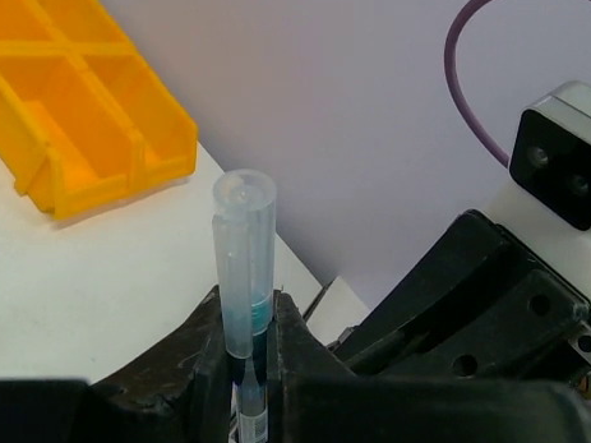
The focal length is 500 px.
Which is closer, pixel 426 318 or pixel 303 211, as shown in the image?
pixel 426 318

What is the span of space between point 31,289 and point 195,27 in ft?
1.641

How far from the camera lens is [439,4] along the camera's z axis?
2.134 feet

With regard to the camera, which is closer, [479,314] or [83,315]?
[479,314]

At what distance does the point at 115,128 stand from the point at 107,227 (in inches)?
4.50

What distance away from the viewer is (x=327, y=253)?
82.9cm

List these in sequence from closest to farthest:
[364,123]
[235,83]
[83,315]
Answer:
[83,315]
[364,123]
[235,83]

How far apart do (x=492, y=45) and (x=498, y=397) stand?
68.9 cm

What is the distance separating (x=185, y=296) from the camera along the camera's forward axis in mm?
586

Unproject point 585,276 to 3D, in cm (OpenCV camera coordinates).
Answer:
(10.6, 2.0, 18.6)

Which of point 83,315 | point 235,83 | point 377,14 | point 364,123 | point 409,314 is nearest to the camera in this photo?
point 409,314

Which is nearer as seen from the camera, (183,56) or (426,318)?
(426,318)

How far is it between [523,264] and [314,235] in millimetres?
638

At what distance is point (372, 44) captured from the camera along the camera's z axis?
69.6cm

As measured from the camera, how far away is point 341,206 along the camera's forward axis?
0.792 meters

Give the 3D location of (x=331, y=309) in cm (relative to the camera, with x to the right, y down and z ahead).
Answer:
(5.4, 13.6, 77.0)

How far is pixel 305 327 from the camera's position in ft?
0.357

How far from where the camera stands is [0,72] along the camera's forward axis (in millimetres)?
513

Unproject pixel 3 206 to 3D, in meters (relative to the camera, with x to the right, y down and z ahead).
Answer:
(-0.293, -0.016, 0.486)

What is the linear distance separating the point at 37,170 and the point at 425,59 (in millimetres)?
495

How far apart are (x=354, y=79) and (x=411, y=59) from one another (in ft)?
0.271

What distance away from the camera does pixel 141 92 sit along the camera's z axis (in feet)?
2.247

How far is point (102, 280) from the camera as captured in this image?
0.517 meters
